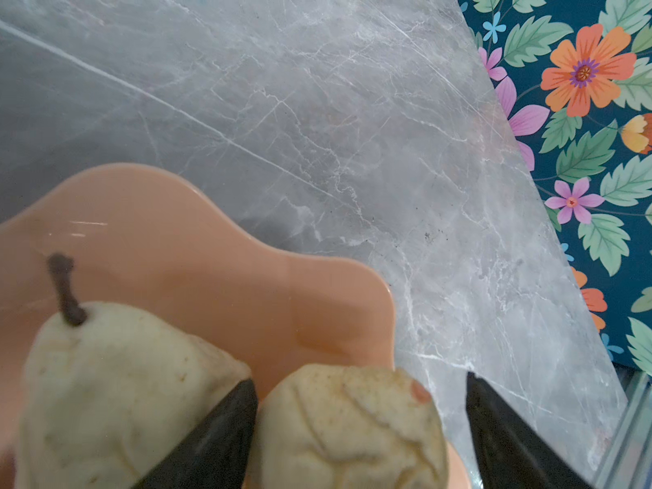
Question: is point <177, 452> closer than 5cm to the camera
Write 1 for yes and 0 for no.
Answer: 0

Question: I'd like the distance from the camera to point <388, 327>. Answer in cm. Leave out the unit.
Answer: 13.3

Question: Work out how far point <564, 225> is from the camera's viewpoint. Answer in cm. Leave out the unit.
Answer: 34.0

